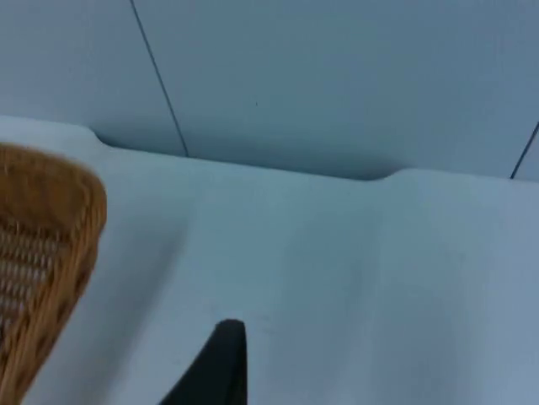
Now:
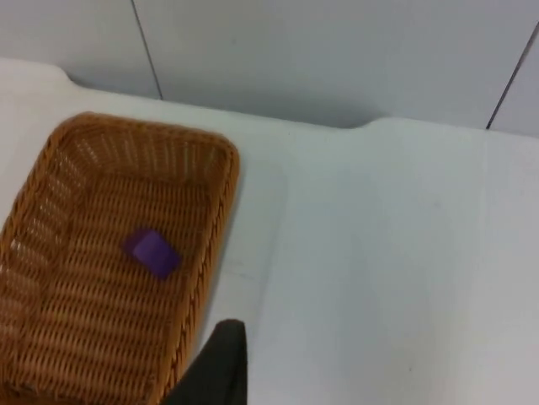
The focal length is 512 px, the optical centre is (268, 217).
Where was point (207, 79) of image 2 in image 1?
[230, 135]
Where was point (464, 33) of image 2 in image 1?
[484, 91]
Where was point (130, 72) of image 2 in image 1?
[155, 129]
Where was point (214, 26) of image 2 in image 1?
[235, 88]
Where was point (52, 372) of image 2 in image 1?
out of view
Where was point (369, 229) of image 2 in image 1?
[394, 285]
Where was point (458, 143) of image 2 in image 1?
[482, 193]
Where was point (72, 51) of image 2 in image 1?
[100, 111]
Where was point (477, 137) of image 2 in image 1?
[502, 186]
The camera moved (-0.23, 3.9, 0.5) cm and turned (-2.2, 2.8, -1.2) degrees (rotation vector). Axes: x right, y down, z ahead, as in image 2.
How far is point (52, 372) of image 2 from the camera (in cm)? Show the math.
Same point in image 1: out of view, so can't triangulate
Depth by eye ≈ 46.8 cm
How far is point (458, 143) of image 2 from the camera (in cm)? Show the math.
Same point in image 1: (482, 193)
Lens distortion: small
With the camera's turn undone = (482, 193) rotated by (2.2, -2.8, 1.2) degrees = (454, 178)
Disparity in y = 178 − 143 = 35 px
Pixels from centre = 178 − 217 = -39 px
Depth = (focal length × move down − pixels from centre × move ahead) ÷ disparity = (512 × 3.9 − (-39) × 0.5) ÷ 35 = (1996.8 − (-19.5)) ÷ 35 = 2016.3 ÷ 35 = 57.6 cm
